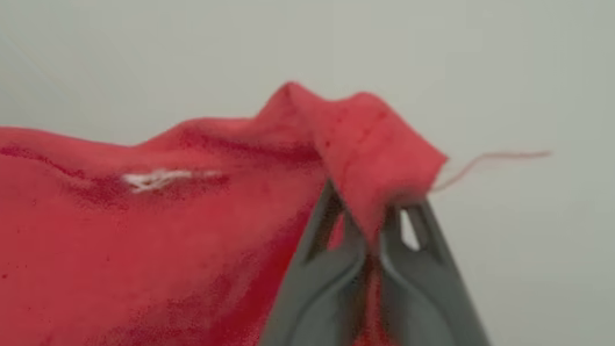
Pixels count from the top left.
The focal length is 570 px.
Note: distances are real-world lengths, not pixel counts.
Operator: Tell me the distance between the point at [521, 226] and the point at [513, 333]. No need to be exact.
Robot: Approx. 3 inches.
Operator: What depth would a depth sensor at the camera report for the point at [133, 13]? No need to be exact.
Robot: Approx. 14 inches.
Operator: Looking at this photo, is the point at [513, 333] or the point at [548, 33] farther from where the picture was taken?
Robot: The point at [513, 333].
Operator: Next: the point at [521, 226] or the point at [8, 59], which is closer to the camera?
Robot: The point at [521, 226].
Operator: Looking at this photo, is the point at [212, 67] farther from the camera than the point at [485, 55]?
Robot: Yes.
